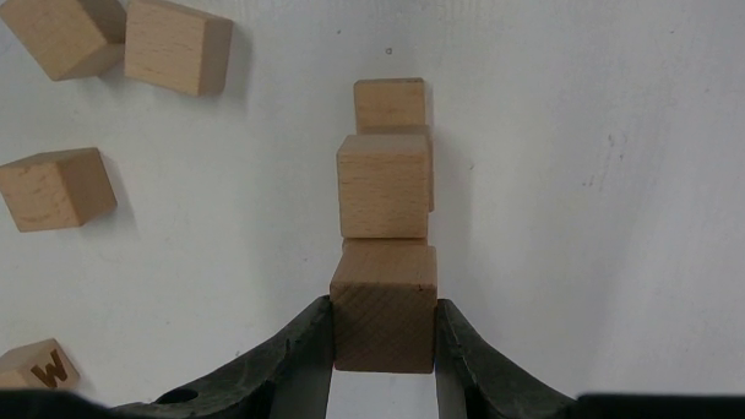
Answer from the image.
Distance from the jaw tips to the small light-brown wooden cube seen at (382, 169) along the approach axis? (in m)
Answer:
Looks like 0.04 meters.
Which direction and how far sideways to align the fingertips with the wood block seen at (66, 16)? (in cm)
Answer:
Best guess: 12 centimeters left.
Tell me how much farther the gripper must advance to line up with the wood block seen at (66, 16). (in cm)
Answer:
I'd say 10 centimeters.
